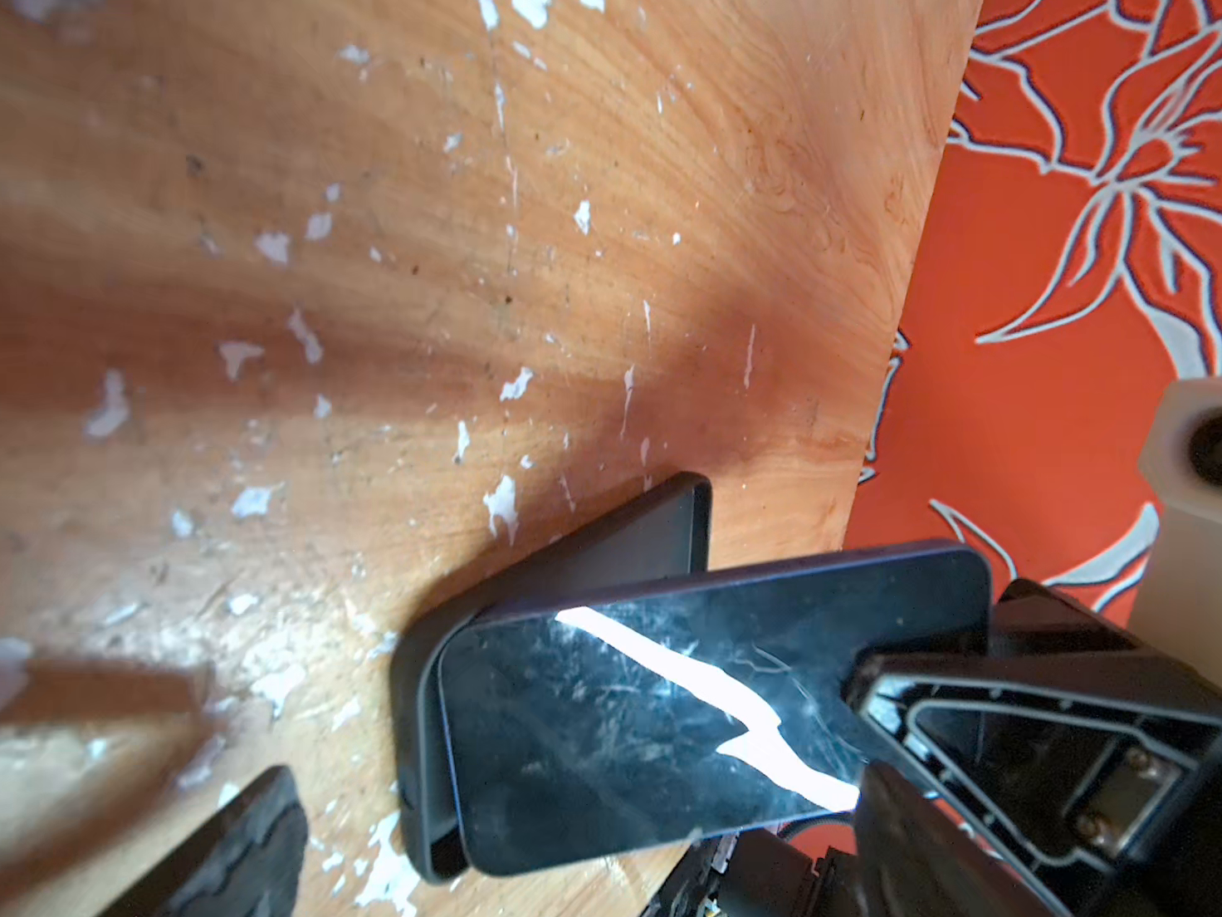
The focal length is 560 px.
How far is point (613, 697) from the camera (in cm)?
14.4
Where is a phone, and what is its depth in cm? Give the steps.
Pixel: (649, 715)
Endpoints: (705, 573), (744, 828)
Span in pixels = √((744 - 705)² + (828 - 573)²) = 258 px
Real span ≈ 7.2 cm
Distance = focal length × real span / span in pixels = 560 × 7.2 / 258 = 15.6 cm
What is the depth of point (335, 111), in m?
0.09
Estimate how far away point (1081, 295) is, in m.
0.53
